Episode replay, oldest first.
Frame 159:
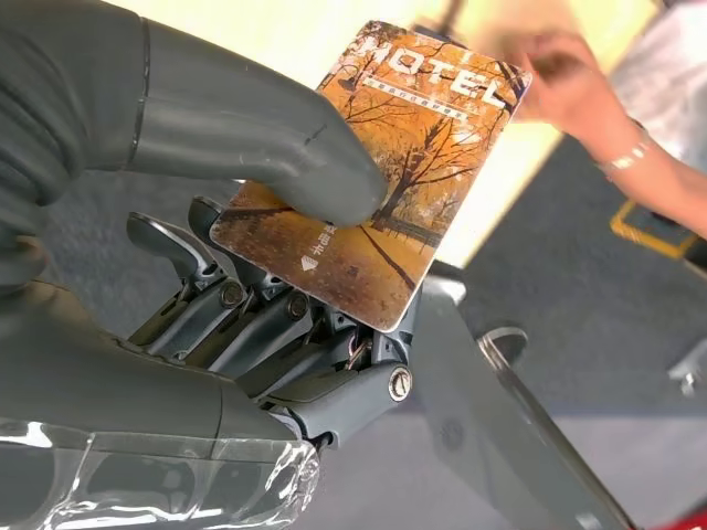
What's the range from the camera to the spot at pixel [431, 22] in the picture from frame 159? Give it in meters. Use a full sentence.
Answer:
The distance between the lens and the spot at pixel [431, 22] in the picture from frame 159 is 0.354 meters.
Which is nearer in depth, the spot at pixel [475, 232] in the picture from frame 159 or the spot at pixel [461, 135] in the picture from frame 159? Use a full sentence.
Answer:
In the depth comparison of the spot at pixel [475, 232] in the picture from frame 159 and the spot at pixel [461, 135] in the picture from frame 159, the closer one is the spot at pixel [461, 135] in the picture from frame 159.
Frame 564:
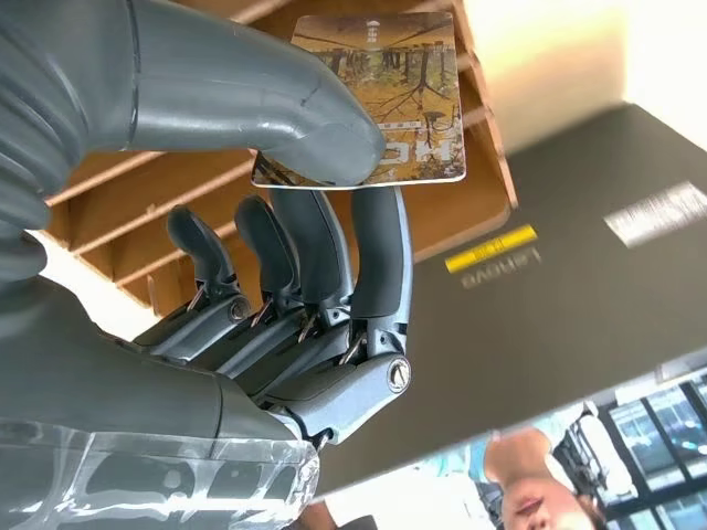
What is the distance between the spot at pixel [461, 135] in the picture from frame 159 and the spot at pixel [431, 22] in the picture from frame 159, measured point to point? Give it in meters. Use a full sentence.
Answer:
The direct distance between the spot at pixel [461, 135] in the picture from frame 159 and the spot at pixel [431, 22] in the picture from frame 159 works out to 0.266 meters.
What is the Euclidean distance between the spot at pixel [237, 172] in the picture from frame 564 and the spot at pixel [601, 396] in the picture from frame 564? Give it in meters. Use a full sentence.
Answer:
The straight-line distance between the spot at pixel [237, 172] in the picture from frame 564 and the spot at pixel [601, 396] in the picture from frame 564 is 0.227 meters.
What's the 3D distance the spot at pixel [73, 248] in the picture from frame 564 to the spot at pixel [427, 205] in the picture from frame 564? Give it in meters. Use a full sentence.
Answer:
Between the spot at pixel [73, 248] in the picture from frame 564 and the spot at pixel [427, 205] in the picture from frame 564, the distance is 0.182 meters.
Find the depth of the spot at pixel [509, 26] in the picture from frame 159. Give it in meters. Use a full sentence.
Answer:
Looking through the camera, the spot at pixel [509, 26] in the picture from frame 159 is about 0.379 meters away.
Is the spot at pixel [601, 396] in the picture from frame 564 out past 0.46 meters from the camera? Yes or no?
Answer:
No.
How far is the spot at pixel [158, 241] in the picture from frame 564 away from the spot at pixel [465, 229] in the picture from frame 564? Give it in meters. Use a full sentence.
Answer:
As the crow flies, the spot at pixel [158, 241] in the picture from frame 564 to the spot at pixel [465, 229] in the picture from frame 564 is 0.158 meters.
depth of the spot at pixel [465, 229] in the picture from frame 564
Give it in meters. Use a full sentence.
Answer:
The distance from the camera to the spot at pixel [465, 229] in the picture from frame 564 is 0.242 meters.
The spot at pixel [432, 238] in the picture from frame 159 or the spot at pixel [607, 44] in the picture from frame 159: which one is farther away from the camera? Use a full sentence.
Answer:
Of the spot at pixel [432, 238] in the picture from frame 159 and the spot at pixel [607, 44] in the picture from frame 159, the more remote from the camera is the spot at pixel [607, 44] in the picture from frame 159.
